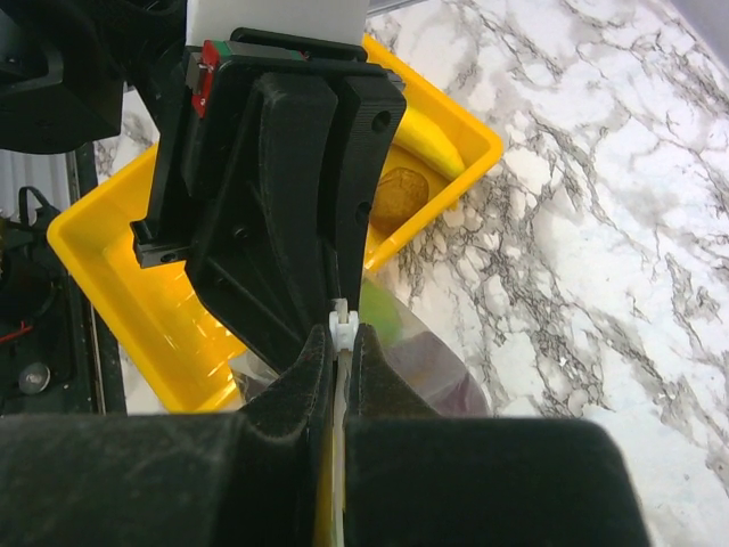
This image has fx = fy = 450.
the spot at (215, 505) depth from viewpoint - 31 mm
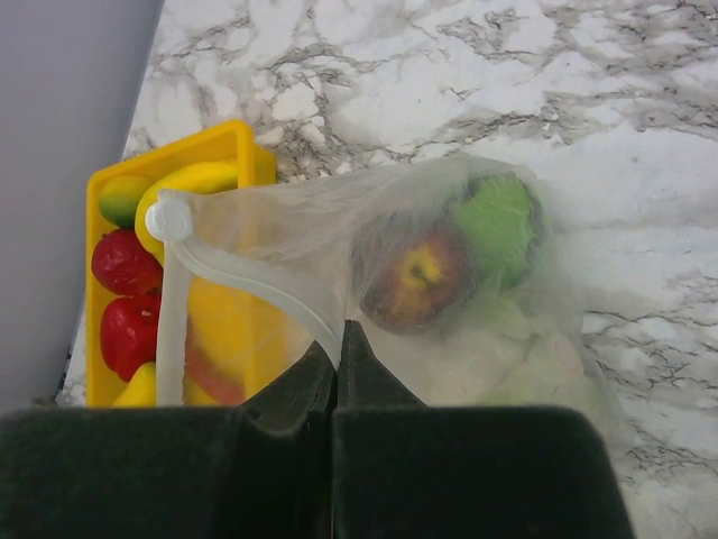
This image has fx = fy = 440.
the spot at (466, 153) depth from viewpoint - 362 mm
